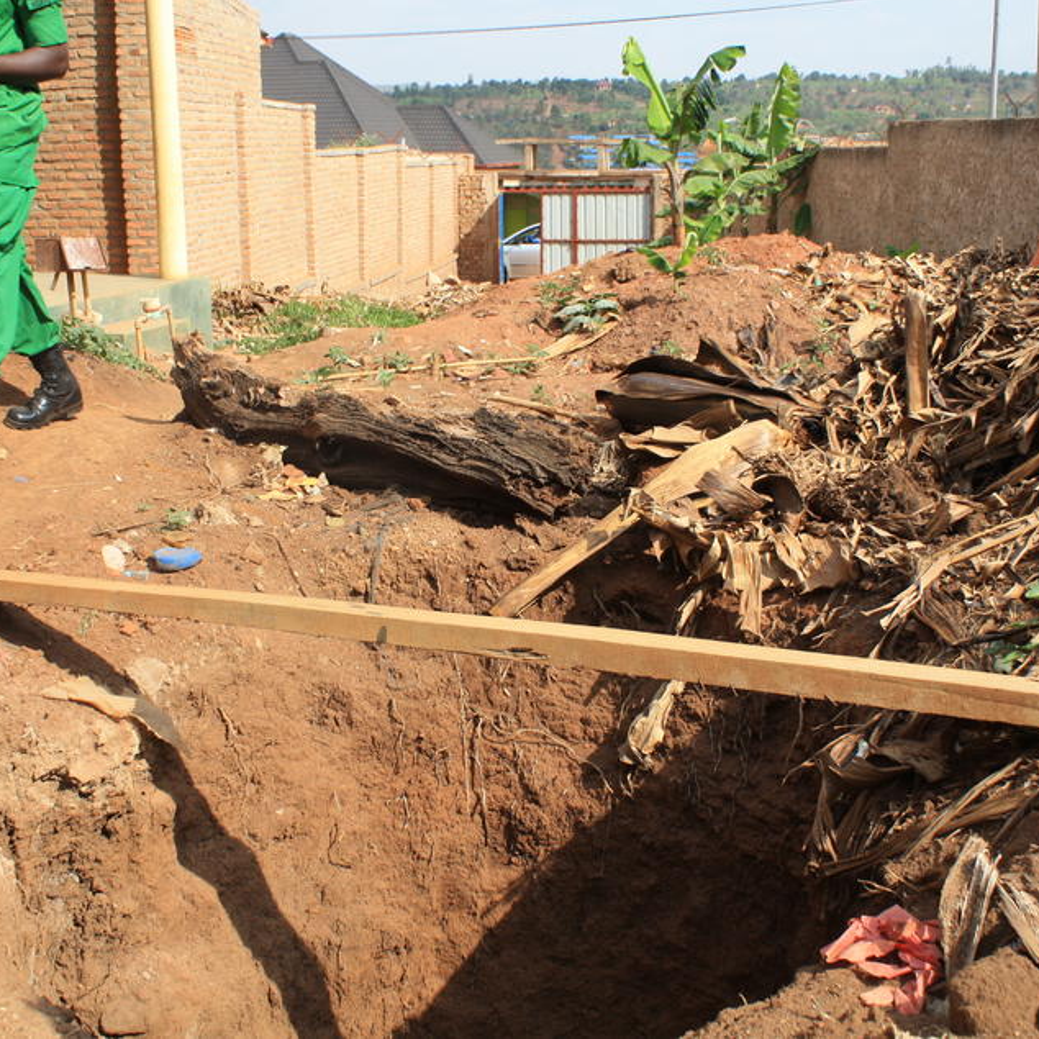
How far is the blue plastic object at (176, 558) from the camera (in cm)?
374.3
